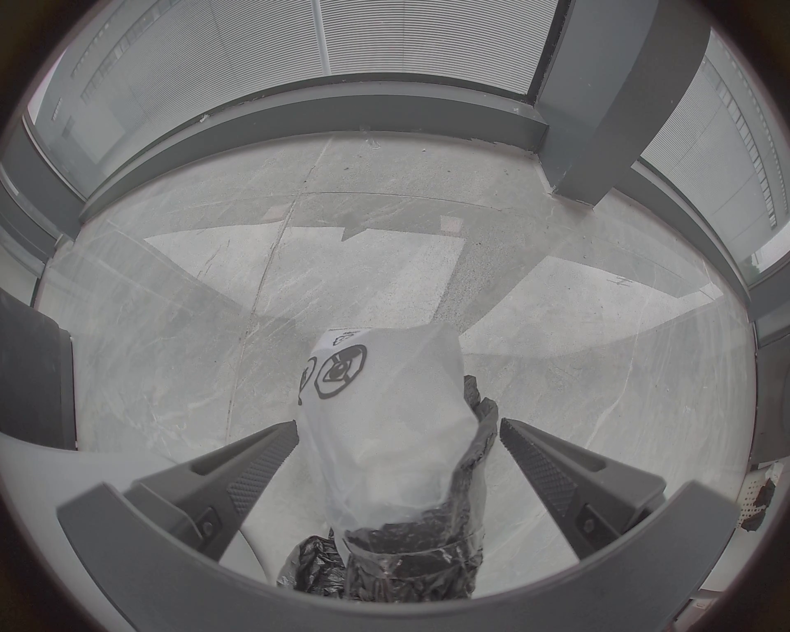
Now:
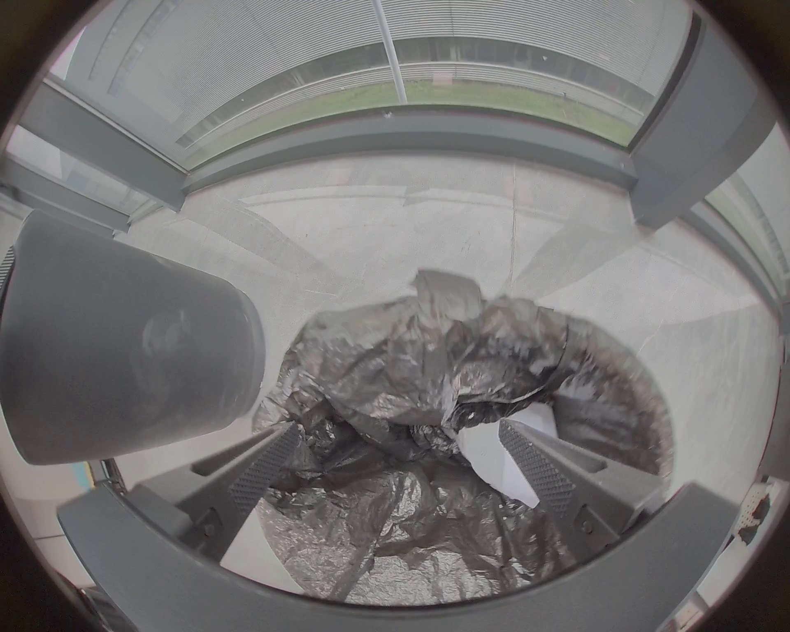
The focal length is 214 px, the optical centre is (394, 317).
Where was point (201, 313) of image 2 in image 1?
out of view
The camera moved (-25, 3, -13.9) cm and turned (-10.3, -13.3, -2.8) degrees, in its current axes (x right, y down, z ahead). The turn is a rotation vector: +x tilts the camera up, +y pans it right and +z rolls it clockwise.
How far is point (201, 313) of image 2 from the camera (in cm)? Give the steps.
In image 1: out of view, so can't triangulate
Estimated depth ~ 25.1 cm
